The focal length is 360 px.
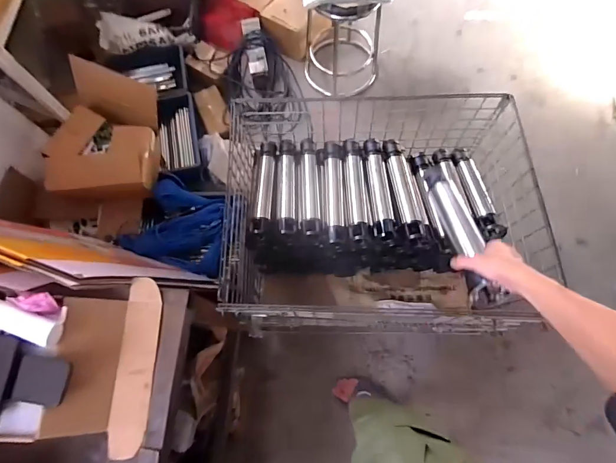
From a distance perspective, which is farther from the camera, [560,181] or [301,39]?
[301,39]

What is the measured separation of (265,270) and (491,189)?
823 millimetres

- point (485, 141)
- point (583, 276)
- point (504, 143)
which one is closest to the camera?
point (504, 143)

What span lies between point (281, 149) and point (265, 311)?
582mm

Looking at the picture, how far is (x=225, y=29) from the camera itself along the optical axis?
1944 millimetres

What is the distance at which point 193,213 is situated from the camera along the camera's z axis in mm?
1436

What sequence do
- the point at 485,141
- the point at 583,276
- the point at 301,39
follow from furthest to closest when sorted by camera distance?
the point at 301,39, the point at 583,276, the point at 485,141

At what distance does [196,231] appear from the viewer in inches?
56.84

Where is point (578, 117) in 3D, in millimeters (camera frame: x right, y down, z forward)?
(1290, -542, 1693)

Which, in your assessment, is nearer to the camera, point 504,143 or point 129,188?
point 504,143

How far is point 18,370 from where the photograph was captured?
0.676m

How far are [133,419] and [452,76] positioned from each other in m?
2.021

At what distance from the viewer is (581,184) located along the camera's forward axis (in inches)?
66.67

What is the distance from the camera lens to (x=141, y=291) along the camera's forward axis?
2.578 ft

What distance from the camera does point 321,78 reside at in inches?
73.24

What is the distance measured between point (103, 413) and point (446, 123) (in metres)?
1.235

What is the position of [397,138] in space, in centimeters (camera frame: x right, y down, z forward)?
(29.6, -30.6, 116.9)

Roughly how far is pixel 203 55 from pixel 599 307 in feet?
6.168

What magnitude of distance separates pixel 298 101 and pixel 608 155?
1519 millimetres

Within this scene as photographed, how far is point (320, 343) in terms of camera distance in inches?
55.37

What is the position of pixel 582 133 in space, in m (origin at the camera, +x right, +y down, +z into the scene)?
(1.315, -0.467, 1.699)

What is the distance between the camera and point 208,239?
147.9 centimetres

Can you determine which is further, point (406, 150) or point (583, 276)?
point (583, 276)
